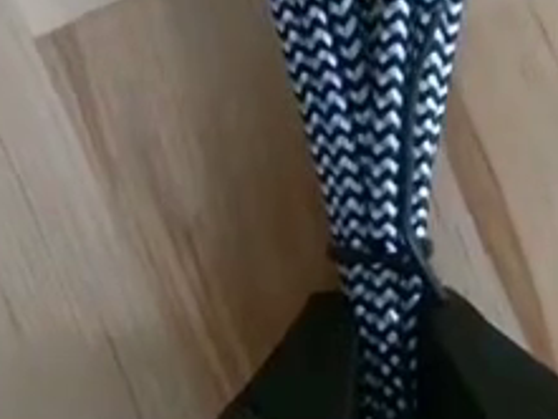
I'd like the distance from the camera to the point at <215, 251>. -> 3.9 inches.
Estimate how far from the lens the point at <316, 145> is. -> 3.5 inches.
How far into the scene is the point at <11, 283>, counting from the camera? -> 3.9 inches.
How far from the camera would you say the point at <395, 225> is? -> 3.6 inches.
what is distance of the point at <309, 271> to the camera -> 3.9 inches.
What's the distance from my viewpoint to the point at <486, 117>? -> 3.7 inches.
